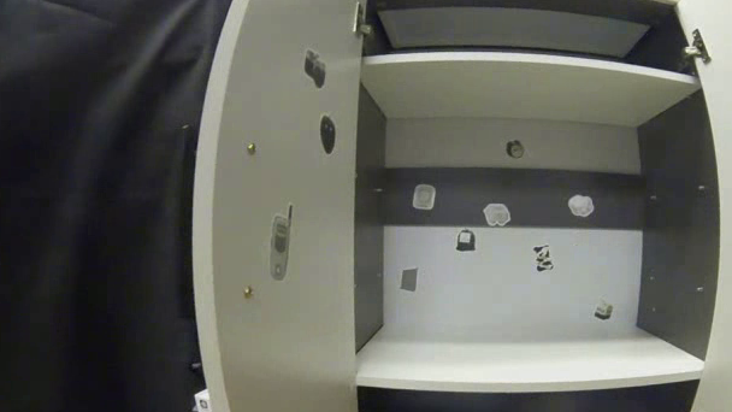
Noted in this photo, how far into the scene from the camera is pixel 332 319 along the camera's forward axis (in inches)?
13.72

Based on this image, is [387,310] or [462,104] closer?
[462,104]

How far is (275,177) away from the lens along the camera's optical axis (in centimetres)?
25.6

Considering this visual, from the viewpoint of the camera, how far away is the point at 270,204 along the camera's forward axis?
0.248m

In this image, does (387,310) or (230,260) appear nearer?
(230,260)

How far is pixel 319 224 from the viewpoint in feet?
1.080

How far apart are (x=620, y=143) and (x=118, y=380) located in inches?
43.71

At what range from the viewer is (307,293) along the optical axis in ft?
0.980

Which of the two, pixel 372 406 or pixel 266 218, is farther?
pixel 372 406

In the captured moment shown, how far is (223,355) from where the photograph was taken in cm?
18.1

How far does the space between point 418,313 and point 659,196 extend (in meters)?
0.496

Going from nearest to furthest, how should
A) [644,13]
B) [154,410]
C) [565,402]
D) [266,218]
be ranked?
[266,218] → [644,13] → [565,402] → [154,410]

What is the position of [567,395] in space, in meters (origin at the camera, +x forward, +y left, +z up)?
(0.534, -0.354, -0.375)

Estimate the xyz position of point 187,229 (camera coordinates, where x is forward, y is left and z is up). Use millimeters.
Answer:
(779, 392, -45)

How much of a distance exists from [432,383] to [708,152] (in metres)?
0.496

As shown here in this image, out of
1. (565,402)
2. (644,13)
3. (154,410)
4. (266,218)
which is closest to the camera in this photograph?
(266,218)

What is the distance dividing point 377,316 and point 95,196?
57.4 cm

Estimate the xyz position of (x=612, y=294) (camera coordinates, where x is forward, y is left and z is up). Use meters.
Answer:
(0.583, -0.450, -0.172)

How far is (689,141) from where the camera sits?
407mm

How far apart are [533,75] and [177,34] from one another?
759 millimetres

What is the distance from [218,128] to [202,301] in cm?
10.4

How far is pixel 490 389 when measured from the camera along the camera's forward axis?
1.220 ft

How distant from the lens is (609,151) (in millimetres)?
611
